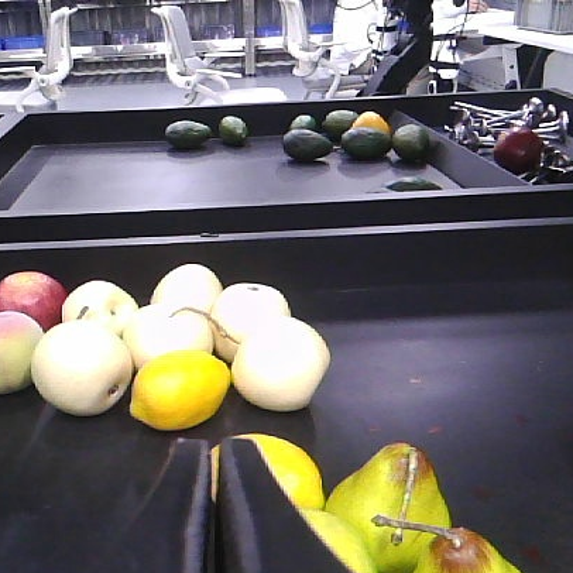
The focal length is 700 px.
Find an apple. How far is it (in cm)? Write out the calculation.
Position in the image: (81, 360)
Edges: (45, 336), (119, 399)
Apparent span = sqrt((119 - 45)**2 + (399 - 336)**2) = 97 px
Actual span ~ 8.4 cm
Distance from the camera = focal length * actual span / apparent span = 700 * 8.4 / 97 = 60.6 cm
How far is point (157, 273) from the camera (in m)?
0.826
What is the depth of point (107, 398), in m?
0.610
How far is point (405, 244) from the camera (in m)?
0.813
